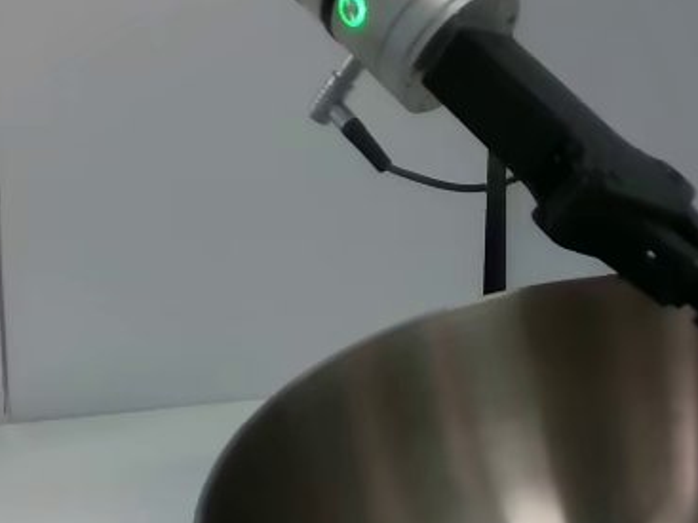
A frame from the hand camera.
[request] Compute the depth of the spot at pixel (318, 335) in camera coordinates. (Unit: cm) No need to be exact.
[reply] ~93 centimetres.
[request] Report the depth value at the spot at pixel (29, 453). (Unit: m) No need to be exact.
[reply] ~0.77 metres.
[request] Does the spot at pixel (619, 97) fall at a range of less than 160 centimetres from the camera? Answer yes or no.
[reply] Yes.
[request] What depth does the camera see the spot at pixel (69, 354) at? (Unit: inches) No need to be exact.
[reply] ~33 inches.
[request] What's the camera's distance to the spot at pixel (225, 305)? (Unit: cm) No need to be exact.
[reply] ~90 centimetres.
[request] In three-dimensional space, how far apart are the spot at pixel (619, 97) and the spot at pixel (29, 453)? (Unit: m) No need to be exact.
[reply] ~0.49 metres.
